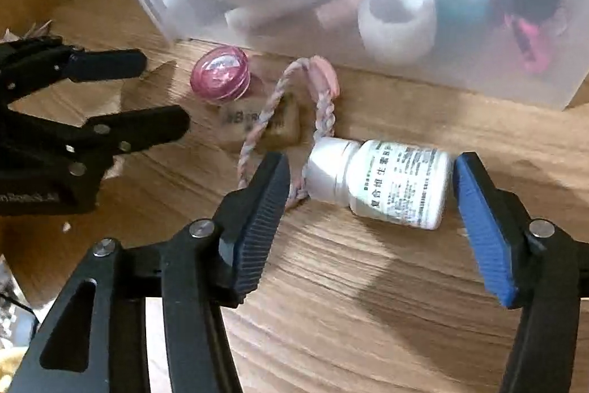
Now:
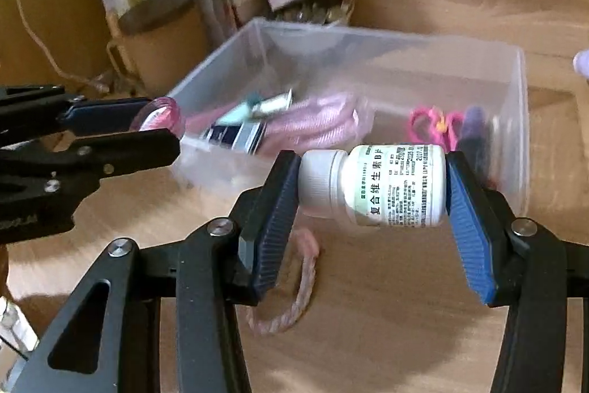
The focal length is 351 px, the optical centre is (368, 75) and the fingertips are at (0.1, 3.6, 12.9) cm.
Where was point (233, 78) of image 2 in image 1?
out of view
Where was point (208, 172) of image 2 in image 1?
[200, 14]
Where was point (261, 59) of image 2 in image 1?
out of view
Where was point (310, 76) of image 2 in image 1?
out of view
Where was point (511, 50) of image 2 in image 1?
out of view
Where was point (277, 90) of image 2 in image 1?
out of view
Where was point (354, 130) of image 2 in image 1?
out of view
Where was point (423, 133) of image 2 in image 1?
out of view
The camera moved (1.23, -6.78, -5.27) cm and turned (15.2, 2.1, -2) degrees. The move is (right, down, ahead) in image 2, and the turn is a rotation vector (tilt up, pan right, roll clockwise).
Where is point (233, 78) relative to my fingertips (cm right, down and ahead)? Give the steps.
In image 1: out of view, so can't triangulate
Estimated depth ≈ 31.5 cm
Right of the camera ≈ -12.7 cm
Down from the camera ≈ 0.3 cm
Offset = (right, down, depth) − fingertips = (-12.7, 0.3, 31.5) − (0.1, 3.6, 12.9) = (-12.8, -3.3, 18.6) cm
If I closed now, would that point be between the fingertips? no
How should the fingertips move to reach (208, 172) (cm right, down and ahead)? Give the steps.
In image 1: (200, 14)
Lens distortion: too large to triangulate
Estimated depth ≈ 23.1 cm
Right of the camera ≈ -11.7 cm
Down from the camera ≈ 7.1 cm
Offset = (right, down, depth) − fingertips = (-11.7, 7.1, 23.1) − (0.1, 3.6, 12.9) = (-11.8, 3.5, 10.2) cm
If I closed now, would that point be between the fingertips? no
